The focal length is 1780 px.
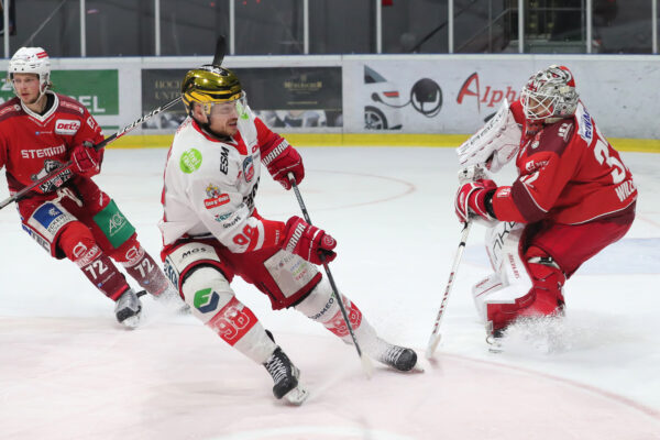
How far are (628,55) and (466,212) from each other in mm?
12988

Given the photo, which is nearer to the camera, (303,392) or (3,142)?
(303,392)

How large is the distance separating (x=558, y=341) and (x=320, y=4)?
640 inches

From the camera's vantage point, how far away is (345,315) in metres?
5.40

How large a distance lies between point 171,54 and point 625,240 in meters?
13.4

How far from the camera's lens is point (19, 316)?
23.4 ft

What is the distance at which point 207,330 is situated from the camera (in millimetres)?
6574

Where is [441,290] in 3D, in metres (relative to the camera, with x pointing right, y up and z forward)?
(0.48, -0.30, 7.63)

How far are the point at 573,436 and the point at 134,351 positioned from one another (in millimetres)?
2105

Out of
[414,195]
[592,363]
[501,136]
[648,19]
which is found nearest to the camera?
[592,363]

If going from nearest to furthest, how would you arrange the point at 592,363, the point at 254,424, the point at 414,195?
the point at 254,424
the point at 592,363
the point at 414,195

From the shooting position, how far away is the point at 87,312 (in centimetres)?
727

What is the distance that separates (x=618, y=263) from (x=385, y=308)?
1789 millimetres

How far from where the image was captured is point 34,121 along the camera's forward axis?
6.94 metres

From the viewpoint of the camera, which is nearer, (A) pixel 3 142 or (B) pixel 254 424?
(B) pixel 254 424

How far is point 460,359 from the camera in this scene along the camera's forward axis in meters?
5.76

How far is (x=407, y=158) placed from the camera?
1795 centimetres

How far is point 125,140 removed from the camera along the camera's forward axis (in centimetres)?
2069

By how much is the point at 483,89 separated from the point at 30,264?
11.1 metres

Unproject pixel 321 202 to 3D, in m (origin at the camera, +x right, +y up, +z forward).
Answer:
(-0.06, 0.12, 12.49)

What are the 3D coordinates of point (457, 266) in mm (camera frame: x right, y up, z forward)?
(434, -160, 6086)

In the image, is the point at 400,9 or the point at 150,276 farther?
the point at 400,9

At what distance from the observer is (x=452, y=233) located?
10.1 meters
